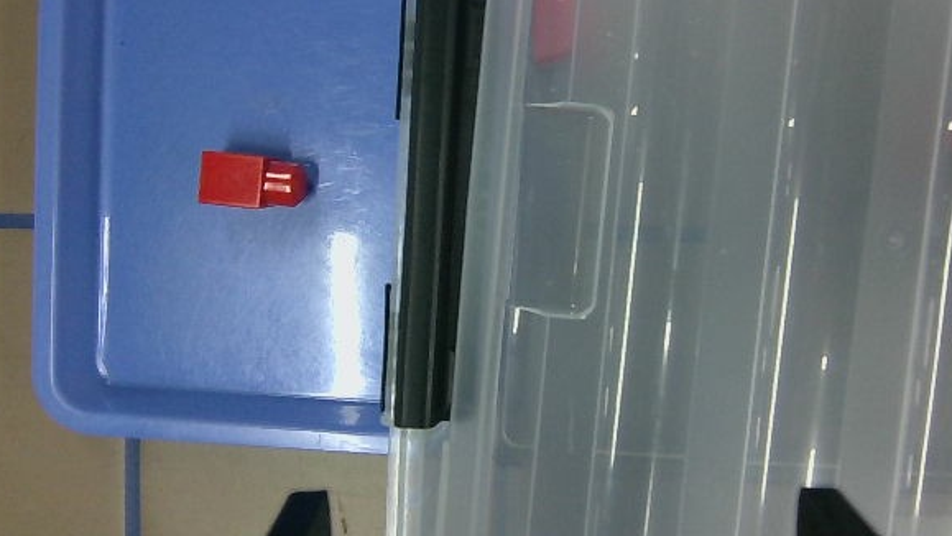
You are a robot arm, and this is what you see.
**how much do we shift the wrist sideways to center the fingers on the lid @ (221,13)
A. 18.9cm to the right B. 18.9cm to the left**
B.

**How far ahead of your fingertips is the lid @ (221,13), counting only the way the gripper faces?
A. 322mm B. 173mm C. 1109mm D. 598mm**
A.

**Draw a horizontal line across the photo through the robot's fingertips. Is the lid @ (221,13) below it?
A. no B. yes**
A.

